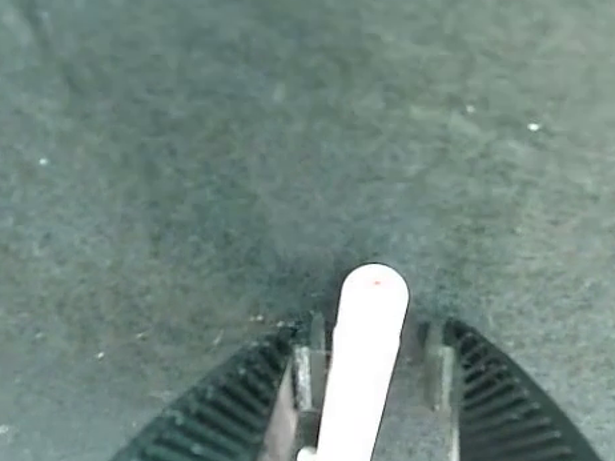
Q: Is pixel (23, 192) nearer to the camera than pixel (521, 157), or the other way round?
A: pixel (521, 157)
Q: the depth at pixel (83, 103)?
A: roughly 0.107 m
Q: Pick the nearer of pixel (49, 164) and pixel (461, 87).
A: pixel (461, 87)
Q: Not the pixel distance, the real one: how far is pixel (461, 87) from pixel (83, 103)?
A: roughly 0.063 m
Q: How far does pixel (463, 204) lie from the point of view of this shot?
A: roughly 0.106 m
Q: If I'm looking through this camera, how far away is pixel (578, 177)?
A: roughly 0.097 m
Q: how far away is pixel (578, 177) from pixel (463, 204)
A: roughly 0.020 m
